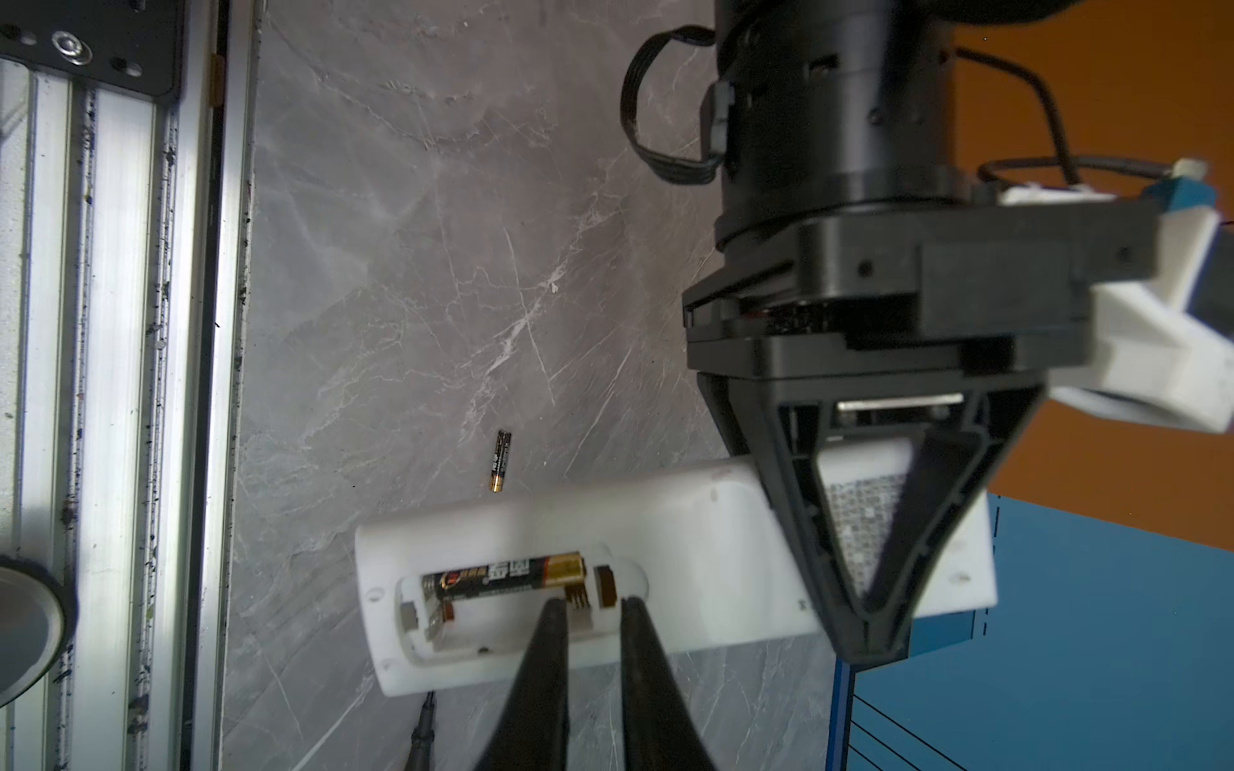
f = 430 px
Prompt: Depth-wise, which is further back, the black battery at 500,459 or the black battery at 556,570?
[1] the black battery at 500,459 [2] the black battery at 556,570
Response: [1] the black battery at 500,459

